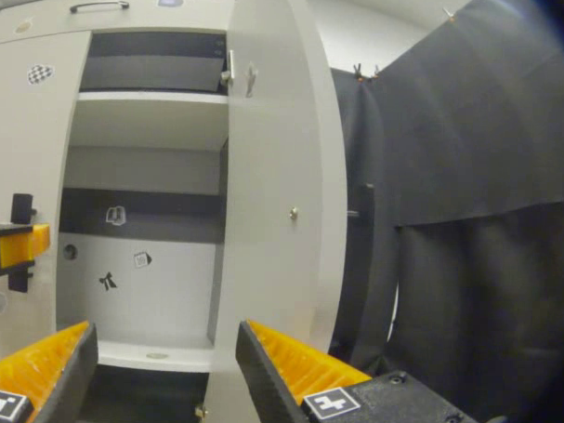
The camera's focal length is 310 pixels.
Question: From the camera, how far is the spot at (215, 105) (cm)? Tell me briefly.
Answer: The spot at (215, 105) lies at roughly 42.3 centimetres from the camera.

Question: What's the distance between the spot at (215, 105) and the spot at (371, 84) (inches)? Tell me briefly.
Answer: distance from the spot at (215, 105) to the spot at (371, 84) is roughly 43.8 inches

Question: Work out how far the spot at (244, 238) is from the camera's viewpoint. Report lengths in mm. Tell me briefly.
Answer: The spot at (244, 238) sits 298 millimetres from the camera.

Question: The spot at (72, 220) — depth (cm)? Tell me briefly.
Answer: The estimated depth of the spot at (72, 220) from the camera is 57.5 centimetres.

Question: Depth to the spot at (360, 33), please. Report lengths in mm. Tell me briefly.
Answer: The spot at (360, 33) lies at roughly 1320 millimetres from the camera.

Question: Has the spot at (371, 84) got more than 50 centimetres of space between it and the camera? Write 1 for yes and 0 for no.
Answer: 1

